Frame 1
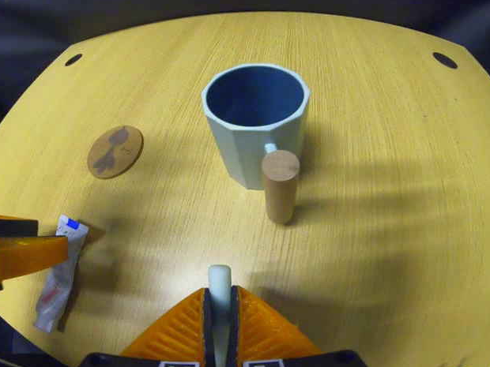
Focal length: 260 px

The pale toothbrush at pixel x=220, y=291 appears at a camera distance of 5.1 inches.
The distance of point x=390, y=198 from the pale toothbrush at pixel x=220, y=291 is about 7.4 inches.
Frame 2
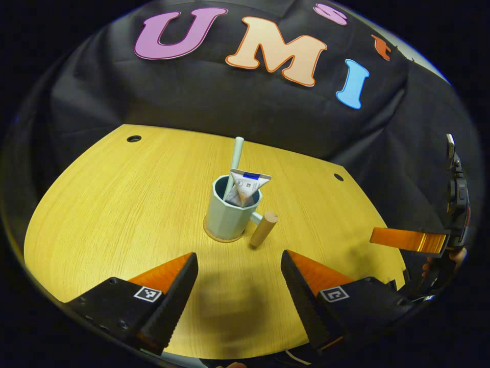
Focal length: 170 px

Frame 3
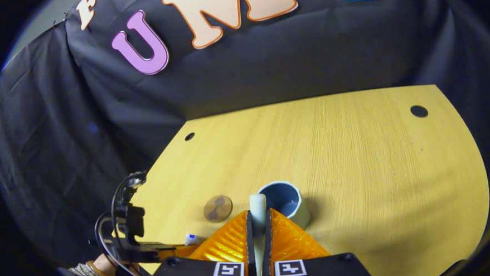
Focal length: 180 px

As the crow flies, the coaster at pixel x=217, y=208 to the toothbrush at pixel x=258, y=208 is 12.4 inches.
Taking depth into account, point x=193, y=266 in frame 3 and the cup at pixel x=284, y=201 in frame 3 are 10.6 inches apart.
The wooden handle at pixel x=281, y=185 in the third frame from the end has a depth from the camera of 5.6 inches.
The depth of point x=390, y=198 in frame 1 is 8.7 inches.
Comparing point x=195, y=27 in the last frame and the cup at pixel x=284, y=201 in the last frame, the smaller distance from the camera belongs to the cup at pixel x=284, y=201 in the last frame.
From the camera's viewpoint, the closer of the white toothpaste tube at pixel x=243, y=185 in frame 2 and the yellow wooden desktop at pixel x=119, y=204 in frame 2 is the white toothpaste tube.
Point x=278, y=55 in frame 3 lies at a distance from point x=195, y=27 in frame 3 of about 12.3 inches.
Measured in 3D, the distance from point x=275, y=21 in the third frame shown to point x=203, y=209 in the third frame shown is 25.0 inches.
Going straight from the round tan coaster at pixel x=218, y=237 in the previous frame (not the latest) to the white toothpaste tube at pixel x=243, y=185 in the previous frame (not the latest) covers 5.9 inches.
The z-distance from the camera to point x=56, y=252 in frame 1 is 6.9 inches.
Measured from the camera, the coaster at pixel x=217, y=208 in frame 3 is 16.1 inches away.
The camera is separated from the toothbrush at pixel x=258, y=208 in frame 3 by 5.2 inches.
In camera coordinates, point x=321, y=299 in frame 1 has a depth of 7.3 inches.
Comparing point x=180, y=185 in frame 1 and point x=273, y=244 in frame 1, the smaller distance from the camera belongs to point x=273, y=244 in frame 1.
